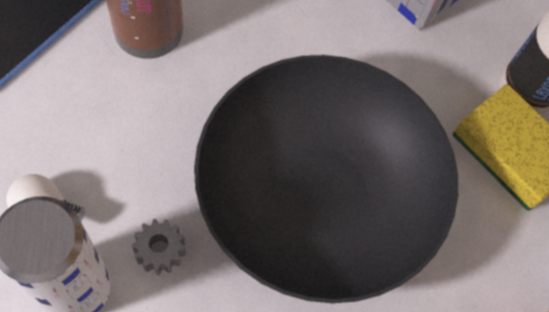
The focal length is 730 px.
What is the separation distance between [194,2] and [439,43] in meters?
0.222

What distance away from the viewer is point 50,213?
42.6cm

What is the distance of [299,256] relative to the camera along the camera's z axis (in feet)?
1.836

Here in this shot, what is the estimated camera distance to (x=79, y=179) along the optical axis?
576 millimetres

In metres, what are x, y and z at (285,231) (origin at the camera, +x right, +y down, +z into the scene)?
(0.009, 0.059, 0.568)

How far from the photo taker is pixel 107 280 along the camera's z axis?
52.2 cm

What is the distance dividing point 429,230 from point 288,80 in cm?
16.2

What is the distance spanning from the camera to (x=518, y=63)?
0.601 m

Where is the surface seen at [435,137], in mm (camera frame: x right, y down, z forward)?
(125, -14, 565)

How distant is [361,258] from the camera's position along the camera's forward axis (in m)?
0.558

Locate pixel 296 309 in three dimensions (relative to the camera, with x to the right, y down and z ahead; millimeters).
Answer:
(17, 117, 549)

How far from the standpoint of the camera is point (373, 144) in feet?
1.958

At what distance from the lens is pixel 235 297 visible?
21.62 inches

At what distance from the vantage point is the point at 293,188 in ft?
1.914

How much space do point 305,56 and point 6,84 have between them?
250mm
